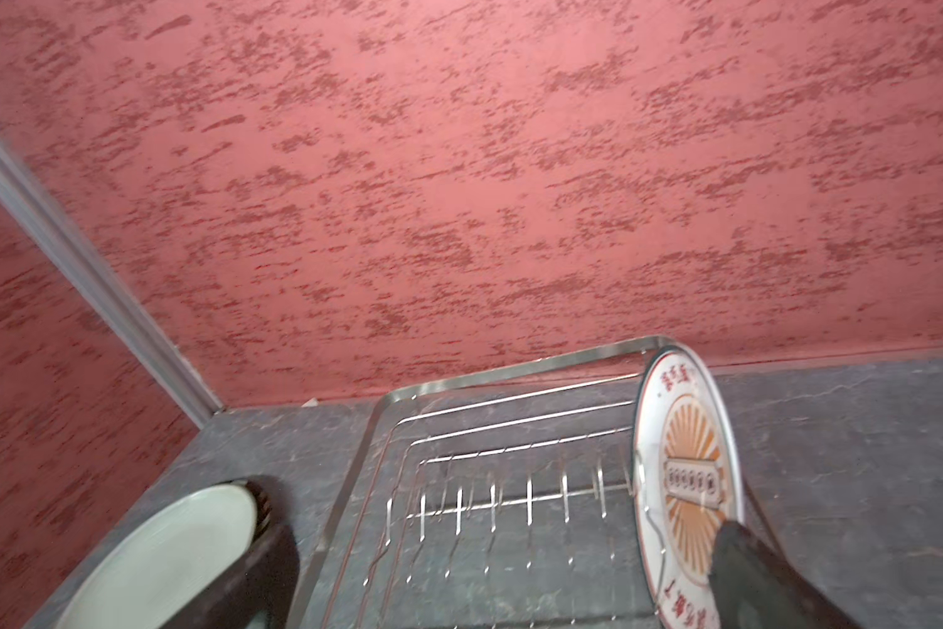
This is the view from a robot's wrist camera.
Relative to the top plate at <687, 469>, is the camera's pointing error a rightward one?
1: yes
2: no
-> 2
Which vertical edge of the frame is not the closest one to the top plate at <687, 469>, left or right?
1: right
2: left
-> 2
